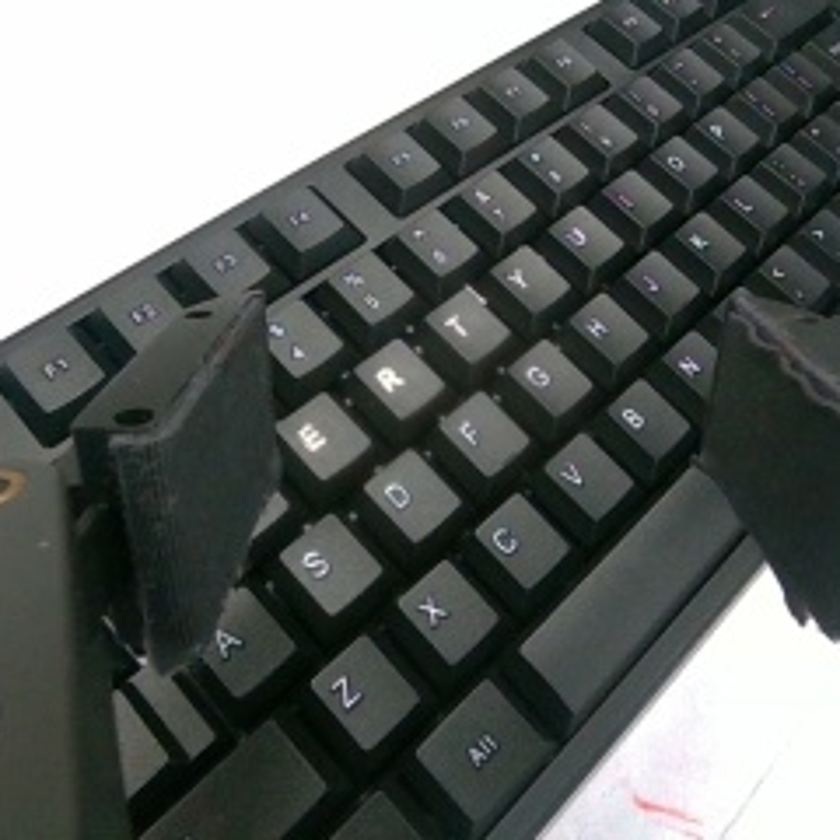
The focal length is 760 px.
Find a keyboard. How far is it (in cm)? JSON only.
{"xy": [813, 152], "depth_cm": 19.5}
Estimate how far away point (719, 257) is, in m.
0.173
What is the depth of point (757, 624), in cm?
15.6
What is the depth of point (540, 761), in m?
0.123
